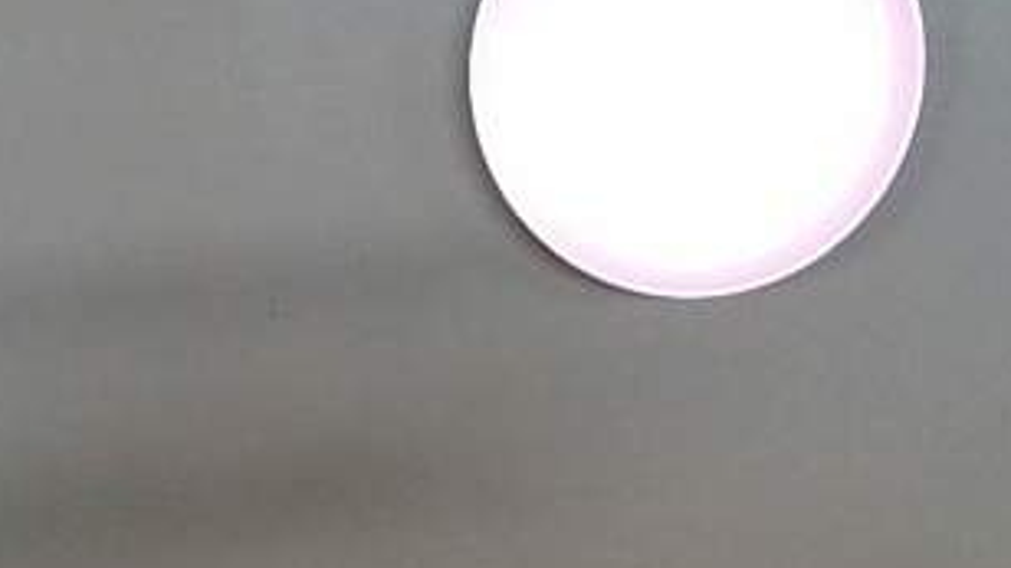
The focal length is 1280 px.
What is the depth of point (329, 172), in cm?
59.3
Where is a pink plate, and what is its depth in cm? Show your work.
Location: (700, 21)
Opposite edges: (471, 68), (924, 68)
Apparent size = 924 - 471 = 453 px
True size ≈ 19.7 cm
Distance from the camera = focal length · true size / apparent size = 1280 · 19.7 / 453 = 55.7 cm
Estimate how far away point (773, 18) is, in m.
0.557
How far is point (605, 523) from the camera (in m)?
0.622
